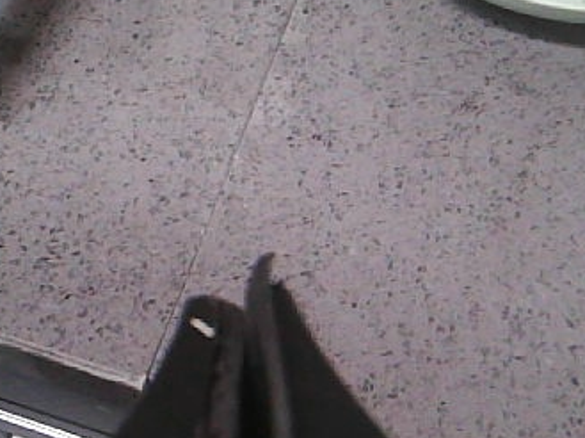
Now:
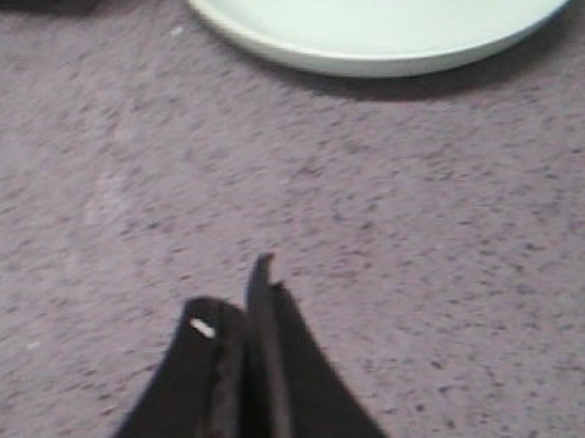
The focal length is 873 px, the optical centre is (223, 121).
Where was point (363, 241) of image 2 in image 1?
[517, 189]
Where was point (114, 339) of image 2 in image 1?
[274, 241]
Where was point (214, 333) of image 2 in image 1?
on the gripper
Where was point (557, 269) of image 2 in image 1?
out of view
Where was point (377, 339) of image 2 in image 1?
[517, 287]
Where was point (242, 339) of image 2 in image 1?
on the gripper
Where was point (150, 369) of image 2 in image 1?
[304, 275]
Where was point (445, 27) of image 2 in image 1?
out of view
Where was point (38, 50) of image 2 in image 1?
out of view
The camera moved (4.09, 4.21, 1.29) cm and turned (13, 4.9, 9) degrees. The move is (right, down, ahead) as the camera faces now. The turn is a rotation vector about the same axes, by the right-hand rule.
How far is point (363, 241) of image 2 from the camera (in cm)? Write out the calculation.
Same point in image 1: (517, 189)
Lens distortion: small
Without the rotation = (517, 189) rotated by (-13, -4.9, -9) degrees = (468, 348)
Parallax in y = 348 - 241 = 107 px
Pixels from centre = 348 - 121 = 227 px
Depth = (focal length * move down - pixels from centre * move ahead) / parallax = (873 * 4.21 - 227 * 1.29) / 107 = (3675.33 - 292.83) / 107 = 3382.5 / 107 = 31.6 cm
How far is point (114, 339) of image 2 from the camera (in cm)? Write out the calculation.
Same point in image 1: (274, 241)
Lens distortion: small
Without the rotation = (274, 241) rotated by (-13, -4.9, -9) degrees = (235, 448)
Parallax in x = 235 - 114 = 121 px
Pixels from centre = 235 - 223 = 12 px
Depth = (focal length * move right - pixels from centre * move ahead) / parallax = (873 * 4.09 - 12 * 1.29) / 121 = (3570.57 - 15.48) / 121 = 3555.09 / 121 = 29.4 cm
